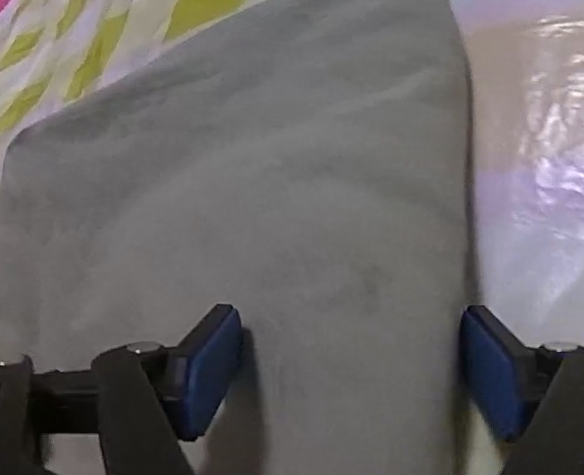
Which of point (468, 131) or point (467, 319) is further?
point (468, 131)

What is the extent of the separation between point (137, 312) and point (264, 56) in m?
0.09

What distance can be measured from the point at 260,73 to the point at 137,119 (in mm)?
52

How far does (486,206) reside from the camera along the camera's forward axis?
0.527ft

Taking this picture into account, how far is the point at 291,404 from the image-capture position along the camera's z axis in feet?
0.44

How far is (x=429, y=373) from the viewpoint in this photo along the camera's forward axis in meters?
0.12

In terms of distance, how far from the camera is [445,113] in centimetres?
15.8

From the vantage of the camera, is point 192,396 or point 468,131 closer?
point 192,396

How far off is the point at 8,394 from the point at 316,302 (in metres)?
0.08

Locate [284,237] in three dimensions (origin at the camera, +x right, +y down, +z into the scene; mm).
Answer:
(-2, 0, 159)

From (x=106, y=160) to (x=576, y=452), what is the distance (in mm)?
189

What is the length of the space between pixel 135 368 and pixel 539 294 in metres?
0.10

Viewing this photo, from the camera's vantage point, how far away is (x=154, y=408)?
0.263 feet

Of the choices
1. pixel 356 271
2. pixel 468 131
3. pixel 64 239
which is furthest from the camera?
pixel 64 239

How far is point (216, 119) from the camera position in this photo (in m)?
0.20

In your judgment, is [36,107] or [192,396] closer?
[192,396]

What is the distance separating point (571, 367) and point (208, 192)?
0.12m

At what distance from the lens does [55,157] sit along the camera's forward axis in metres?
0.23

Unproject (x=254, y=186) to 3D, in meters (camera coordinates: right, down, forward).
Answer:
(-0.011, -0.014, 0.174)

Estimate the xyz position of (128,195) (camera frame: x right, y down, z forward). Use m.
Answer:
(-0.056, -0.013, 0.205)

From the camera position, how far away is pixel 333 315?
0.462 feet

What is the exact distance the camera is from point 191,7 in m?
0.32

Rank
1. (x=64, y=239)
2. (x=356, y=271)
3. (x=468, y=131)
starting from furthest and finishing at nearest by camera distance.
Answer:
(x=64, y=239) > (x=468, y=131) > (x=356, y=271)
